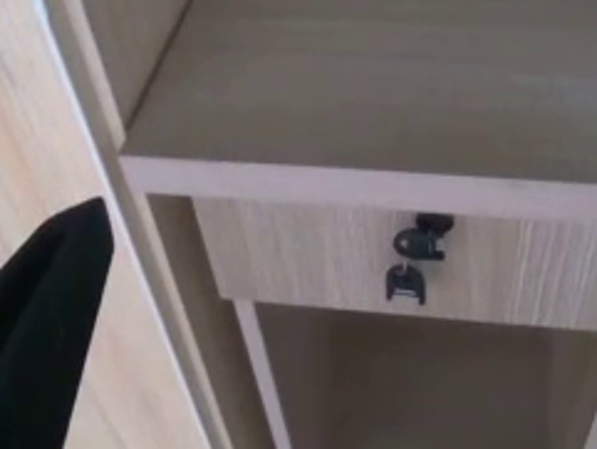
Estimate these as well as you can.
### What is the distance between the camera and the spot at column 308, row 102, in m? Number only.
0.476

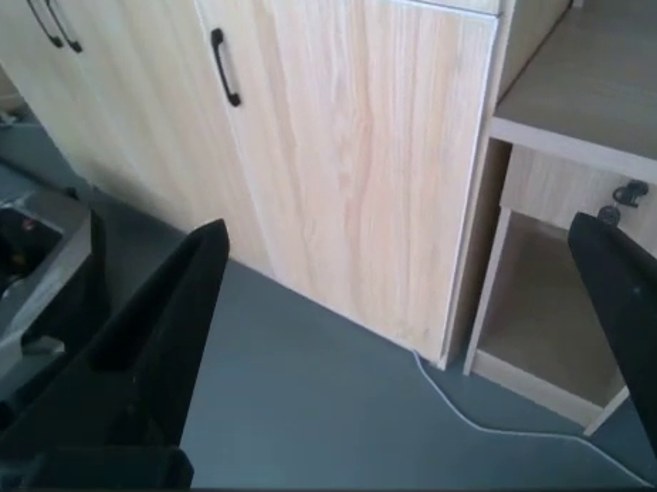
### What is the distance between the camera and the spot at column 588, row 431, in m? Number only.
0.931

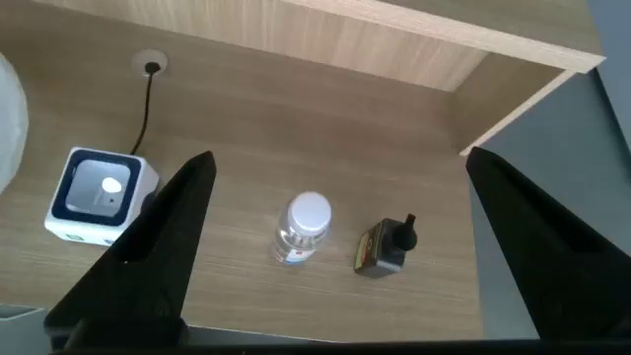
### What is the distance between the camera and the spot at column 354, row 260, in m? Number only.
0.489

